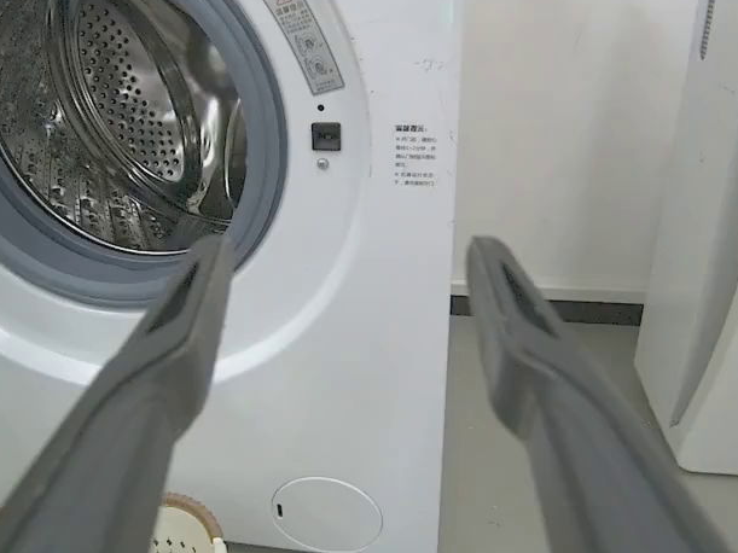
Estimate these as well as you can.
Operator: Say how far the surface at x=267, y=128 is from the surface at x=581, y=46. In centimetres, please. Roughly is fine. Leave out the unit.
Robot: 59
Operator: Check whether the surface at x=716, y=257 lies at a greater depth than the surface at x=581, y=46.
Robot: Nope
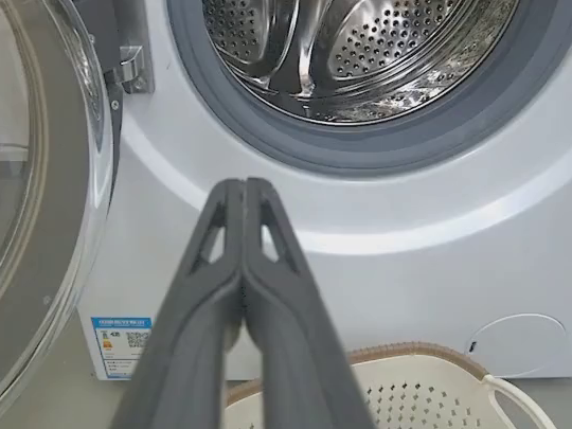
Operator: Say how far the surface at x=511, y=175 is from the surface at x=316, y=228. In centimetres, please. Roughly is fine. Leave out the unit.
Robot: 19
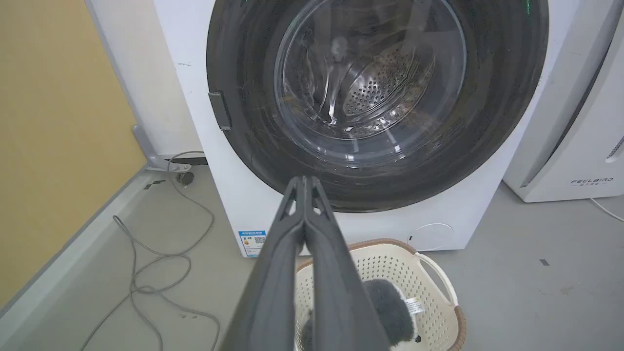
Operator: Say how far the surface at x=531, y=52 is from the surface at x=407, y=40. In centimetres, please. Roughly is fine. Leave out the unit.
Robot: 17
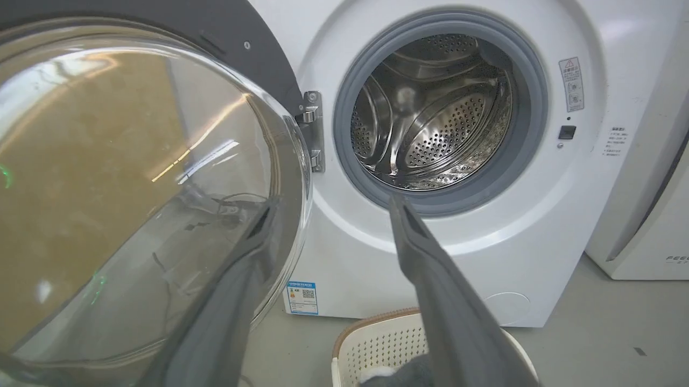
Operator: Say how far the surface at x=384, y=128 is from the surface at x=353, y=38. In centimetres, please. Roughly is fine. Leave out the unit.
Robot: 43
